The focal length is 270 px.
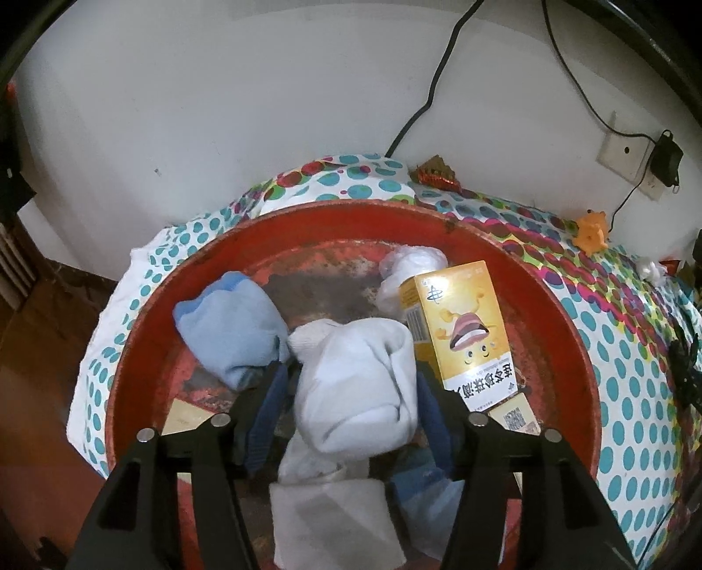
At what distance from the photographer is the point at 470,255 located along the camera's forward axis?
0.703ft

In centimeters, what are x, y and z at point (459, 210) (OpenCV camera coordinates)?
(12.9, -10.2, 28.8)

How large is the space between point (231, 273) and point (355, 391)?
150 millimetres

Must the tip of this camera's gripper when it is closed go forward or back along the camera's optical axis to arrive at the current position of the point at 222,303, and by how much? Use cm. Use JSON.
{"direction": "forward", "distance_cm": 3.5}

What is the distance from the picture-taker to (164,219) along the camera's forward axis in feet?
1.64

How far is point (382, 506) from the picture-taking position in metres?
0.09

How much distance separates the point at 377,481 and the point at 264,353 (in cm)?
8.5

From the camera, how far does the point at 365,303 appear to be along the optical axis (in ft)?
0.67

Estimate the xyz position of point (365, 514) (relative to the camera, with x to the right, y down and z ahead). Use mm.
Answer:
(6, 89, 84)

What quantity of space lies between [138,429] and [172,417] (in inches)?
2.29

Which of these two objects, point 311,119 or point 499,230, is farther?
point 311,119

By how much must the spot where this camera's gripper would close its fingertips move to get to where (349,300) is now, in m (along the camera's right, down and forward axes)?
(0.000, -0.033, 0.076)

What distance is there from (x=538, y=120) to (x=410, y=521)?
40.6 cm

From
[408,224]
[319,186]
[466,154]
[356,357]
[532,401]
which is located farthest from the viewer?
[466,154]

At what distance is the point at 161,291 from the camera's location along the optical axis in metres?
0.16

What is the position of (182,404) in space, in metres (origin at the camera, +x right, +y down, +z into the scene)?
(-0.084, 0.054, 0.109)

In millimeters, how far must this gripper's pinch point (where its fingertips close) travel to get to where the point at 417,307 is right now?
47

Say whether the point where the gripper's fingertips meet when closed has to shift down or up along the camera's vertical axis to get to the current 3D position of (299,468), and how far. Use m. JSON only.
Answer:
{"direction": "down", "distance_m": 0.040}

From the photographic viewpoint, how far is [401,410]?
3.55 inches

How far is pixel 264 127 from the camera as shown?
0.31 m

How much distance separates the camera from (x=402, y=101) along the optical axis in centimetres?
25.6

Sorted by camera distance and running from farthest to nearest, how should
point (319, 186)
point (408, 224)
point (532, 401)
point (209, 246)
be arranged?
point (319, 186) > point (408, 224) > point (209, 246) > point (532, 401)

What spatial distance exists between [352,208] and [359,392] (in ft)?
0.57

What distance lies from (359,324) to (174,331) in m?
0.15

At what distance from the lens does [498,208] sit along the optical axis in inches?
11.89

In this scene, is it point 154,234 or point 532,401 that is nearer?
point 532,401
